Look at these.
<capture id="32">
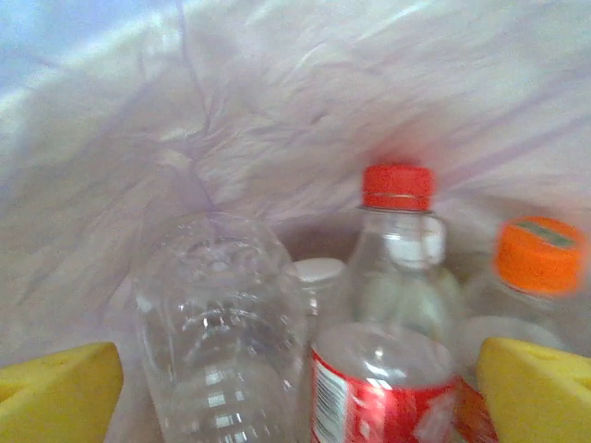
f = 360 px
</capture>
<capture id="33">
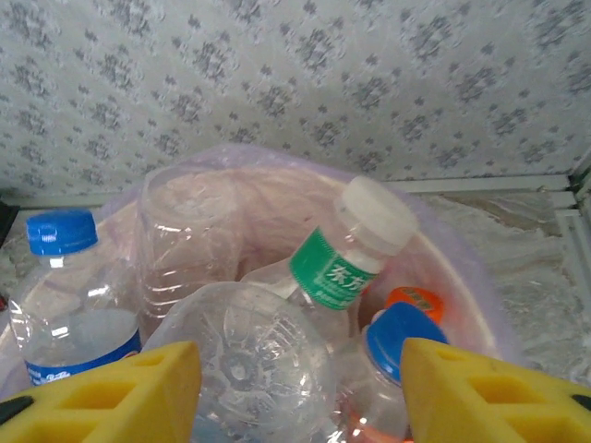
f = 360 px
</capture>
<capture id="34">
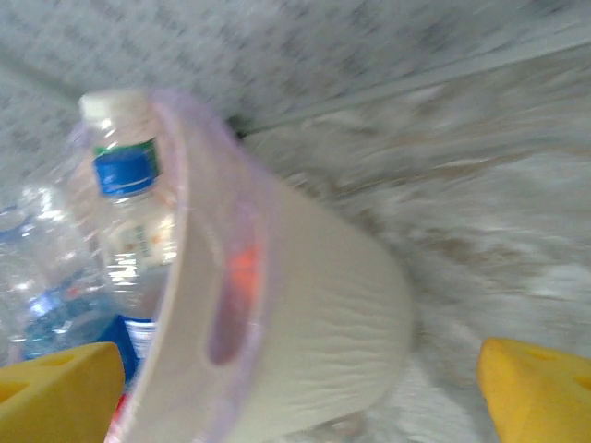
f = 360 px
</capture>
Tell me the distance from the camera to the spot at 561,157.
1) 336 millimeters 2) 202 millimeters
1

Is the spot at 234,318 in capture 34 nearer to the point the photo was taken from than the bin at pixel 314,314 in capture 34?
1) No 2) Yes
2

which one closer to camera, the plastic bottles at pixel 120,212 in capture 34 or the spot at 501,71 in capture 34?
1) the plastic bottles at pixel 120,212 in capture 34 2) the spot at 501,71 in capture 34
1

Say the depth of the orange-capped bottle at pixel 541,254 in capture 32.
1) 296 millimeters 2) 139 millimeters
2

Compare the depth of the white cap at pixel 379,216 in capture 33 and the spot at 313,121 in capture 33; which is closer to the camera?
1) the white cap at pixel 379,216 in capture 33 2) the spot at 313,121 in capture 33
1

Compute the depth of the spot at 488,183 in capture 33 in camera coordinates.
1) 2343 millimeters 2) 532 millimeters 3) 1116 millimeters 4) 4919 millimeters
2

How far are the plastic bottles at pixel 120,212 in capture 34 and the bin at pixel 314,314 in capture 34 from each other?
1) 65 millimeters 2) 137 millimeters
2

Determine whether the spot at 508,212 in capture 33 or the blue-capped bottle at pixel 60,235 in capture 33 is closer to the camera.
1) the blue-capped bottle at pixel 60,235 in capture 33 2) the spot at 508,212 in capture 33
1

